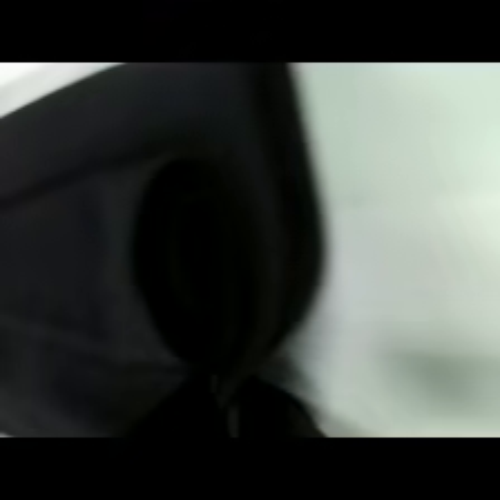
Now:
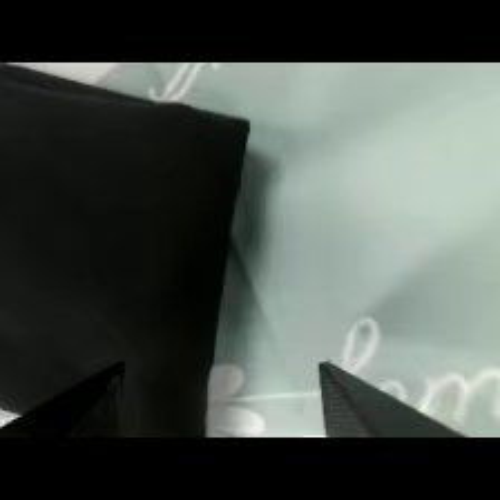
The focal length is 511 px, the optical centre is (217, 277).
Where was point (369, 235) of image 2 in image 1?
out of view
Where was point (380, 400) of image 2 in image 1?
on the gripper
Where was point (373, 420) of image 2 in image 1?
on the gripper
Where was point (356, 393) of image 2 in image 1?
on the gripper
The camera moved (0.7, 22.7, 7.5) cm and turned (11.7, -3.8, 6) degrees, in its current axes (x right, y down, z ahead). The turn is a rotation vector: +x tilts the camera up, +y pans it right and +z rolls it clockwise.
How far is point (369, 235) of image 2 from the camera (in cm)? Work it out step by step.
Same point in image 1: out of view, so can't triangulate
Estimated depth ≈ 15.9 cm
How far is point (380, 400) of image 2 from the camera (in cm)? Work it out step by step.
Same point in image 1: it moves with the camera, so can't triangulate
Estimated depth ≈ 15.5 cm
